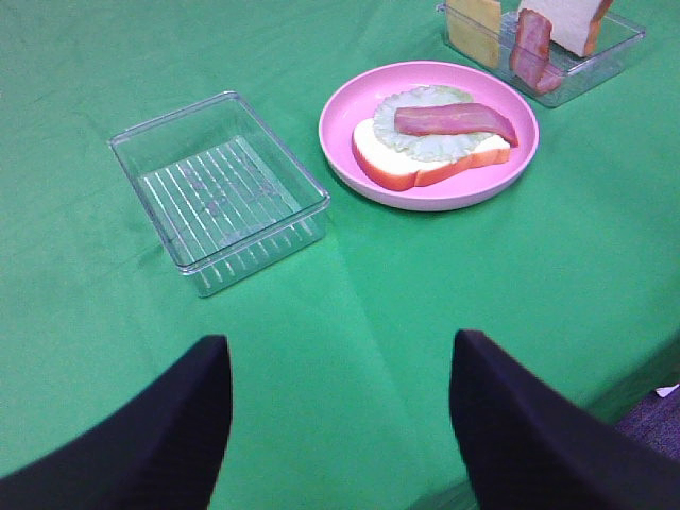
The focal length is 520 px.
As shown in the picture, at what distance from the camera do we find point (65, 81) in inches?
25.59

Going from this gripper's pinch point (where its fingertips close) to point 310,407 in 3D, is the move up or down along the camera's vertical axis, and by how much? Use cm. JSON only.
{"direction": "down", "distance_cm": 9.1}

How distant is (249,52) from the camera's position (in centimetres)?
67.5

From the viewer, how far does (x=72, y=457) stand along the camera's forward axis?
71mm

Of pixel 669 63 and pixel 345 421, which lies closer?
pixel 345 421

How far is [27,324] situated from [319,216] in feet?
0.817

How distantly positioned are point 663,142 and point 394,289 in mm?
323

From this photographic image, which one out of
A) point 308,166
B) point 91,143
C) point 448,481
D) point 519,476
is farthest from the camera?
point 91,143

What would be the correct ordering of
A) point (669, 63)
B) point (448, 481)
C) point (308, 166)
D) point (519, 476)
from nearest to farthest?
point (519, 476)
point (448, 481)
point (308, 166)
point (669, 63)

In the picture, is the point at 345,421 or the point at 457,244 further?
the point at 457,244

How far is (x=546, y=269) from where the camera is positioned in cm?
43.4

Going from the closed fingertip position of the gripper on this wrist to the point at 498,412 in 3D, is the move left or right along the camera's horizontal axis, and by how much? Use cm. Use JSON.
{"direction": "right", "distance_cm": 2.8}

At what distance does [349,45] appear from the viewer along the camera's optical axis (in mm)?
674

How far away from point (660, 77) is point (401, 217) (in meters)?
0.364

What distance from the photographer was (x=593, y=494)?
0.200 feet

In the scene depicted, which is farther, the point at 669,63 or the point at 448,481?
the point at 669,63

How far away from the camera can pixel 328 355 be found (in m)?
0.392

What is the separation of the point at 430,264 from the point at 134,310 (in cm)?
24.6

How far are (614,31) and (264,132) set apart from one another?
0.417m

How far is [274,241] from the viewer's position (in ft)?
1.420

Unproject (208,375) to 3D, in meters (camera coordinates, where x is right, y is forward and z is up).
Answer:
(-0.025, 0.101, -0.027)

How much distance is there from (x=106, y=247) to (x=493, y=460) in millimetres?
444

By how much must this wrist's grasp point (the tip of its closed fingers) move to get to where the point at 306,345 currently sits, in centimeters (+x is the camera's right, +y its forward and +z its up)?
(-2.4, 27.7, -5.5)

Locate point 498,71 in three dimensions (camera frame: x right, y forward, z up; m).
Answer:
(0.185, 0.608, 0.185)

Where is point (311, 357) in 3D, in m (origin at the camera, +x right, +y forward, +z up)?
(-0.019, 0.392, -0.094)

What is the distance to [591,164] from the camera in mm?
510

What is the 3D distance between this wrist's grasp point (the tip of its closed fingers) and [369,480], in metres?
0.249
